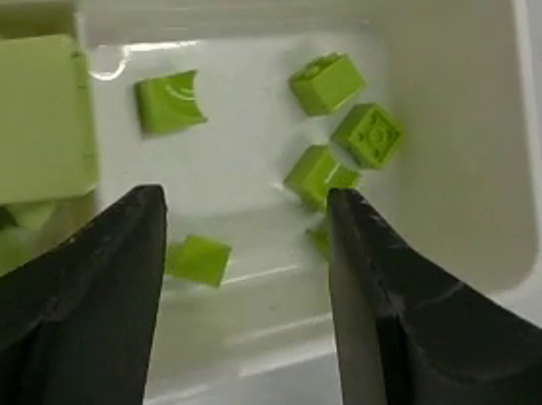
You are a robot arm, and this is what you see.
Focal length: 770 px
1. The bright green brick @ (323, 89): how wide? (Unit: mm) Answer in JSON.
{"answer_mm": 20}
